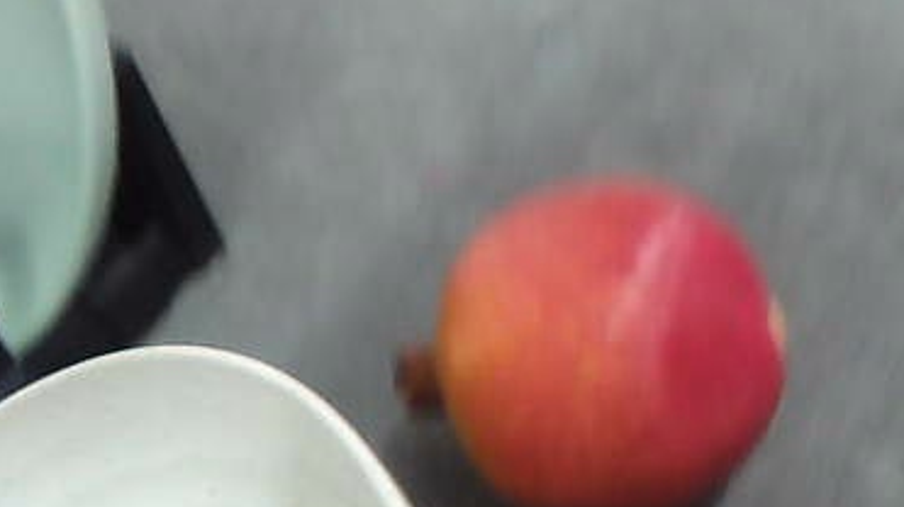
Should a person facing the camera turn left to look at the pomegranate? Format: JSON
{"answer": "yes"}
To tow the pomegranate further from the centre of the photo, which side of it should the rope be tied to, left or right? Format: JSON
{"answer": "right"}
